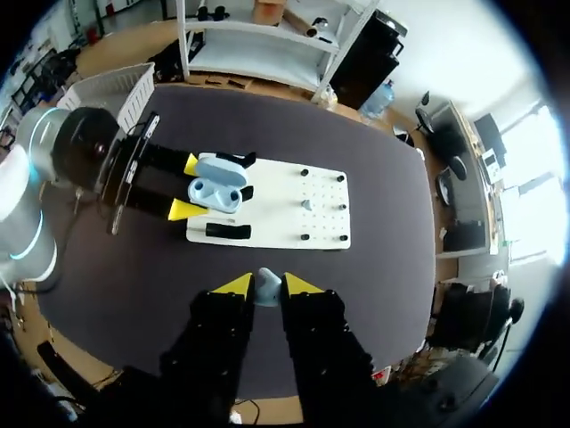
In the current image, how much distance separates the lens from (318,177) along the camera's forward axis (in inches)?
14.19

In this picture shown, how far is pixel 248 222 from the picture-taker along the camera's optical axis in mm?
309

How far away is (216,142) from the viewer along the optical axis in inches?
13.34

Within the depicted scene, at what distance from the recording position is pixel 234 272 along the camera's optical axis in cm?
29.1

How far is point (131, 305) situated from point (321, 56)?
2.130 meters

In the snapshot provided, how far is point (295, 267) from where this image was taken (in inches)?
12.39

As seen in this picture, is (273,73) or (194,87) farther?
(273,73)

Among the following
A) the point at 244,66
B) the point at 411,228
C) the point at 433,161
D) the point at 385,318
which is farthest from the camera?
the point at 433,161

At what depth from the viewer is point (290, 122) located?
389 mm

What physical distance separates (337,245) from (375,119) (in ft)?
5.937

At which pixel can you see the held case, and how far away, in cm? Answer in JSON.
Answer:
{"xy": [215, 191], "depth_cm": 16.0}

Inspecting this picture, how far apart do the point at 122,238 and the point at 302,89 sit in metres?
1.702

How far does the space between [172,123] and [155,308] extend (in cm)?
36.0

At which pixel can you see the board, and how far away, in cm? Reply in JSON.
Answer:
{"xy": [324, 223], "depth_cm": 34.0}

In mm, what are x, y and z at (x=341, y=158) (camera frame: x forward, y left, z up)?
(397, -153, 112)

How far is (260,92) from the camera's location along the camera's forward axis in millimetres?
1313

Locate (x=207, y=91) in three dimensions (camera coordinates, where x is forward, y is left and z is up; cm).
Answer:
(36.7, 15.7, 27.7)

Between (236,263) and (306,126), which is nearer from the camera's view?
(236,263)

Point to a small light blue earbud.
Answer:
[268, 287]

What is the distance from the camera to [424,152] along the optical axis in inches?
68.11
